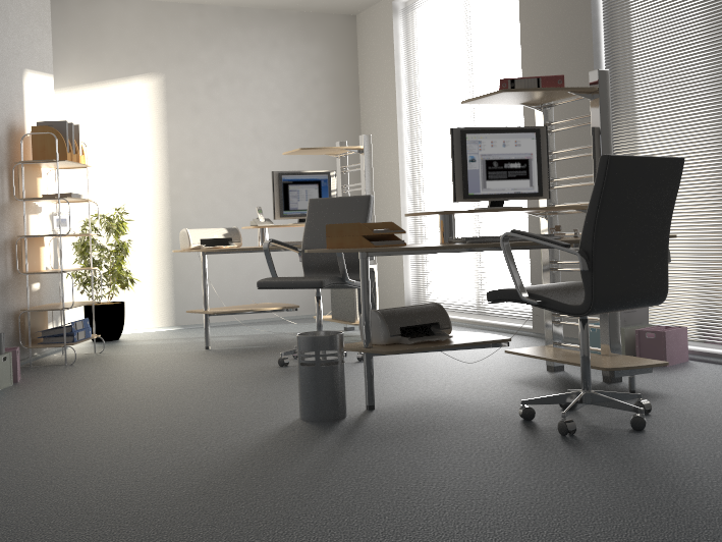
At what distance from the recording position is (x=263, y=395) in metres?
4.60

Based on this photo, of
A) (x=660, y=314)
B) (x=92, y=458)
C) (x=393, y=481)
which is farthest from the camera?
(x=660, y=314)

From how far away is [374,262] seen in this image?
7034 mm

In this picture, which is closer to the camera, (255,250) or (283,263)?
(255,250)

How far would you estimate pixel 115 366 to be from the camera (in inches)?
235

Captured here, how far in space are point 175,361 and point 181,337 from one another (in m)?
1.47

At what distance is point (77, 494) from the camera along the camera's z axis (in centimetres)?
295

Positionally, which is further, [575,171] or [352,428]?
[575,171]

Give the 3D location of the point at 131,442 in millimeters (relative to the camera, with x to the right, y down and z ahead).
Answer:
(-918, 686, 3669)

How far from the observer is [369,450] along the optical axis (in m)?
3.35

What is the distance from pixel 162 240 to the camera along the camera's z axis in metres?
8.22

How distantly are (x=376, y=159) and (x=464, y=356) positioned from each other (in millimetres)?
3484

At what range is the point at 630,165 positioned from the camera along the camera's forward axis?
10.9 feet

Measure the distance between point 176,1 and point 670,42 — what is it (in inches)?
186

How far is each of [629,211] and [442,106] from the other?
15.3 ft

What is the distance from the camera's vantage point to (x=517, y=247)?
13.5ft

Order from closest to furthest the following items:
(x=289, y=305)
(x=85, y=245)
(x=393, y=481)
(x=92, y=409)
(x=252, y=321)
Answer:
(x=393, y=481) < (x=92, y=409) < (x=289, y=305) < (x=85, y=245) < (x=252, y=321)

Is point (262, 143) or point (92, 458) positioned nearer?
point (92, 458)

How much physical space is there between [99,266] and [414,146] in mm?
2994

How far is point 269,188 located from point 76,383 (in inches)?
146

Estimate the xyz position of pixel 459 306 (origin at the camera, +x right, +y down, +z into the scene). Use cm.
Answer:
(85, 30, 778)

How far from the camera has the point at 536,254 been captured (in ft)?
21.2

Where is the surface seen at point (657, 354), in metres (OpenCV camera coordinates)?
(1.63, 0.46, 4.97)
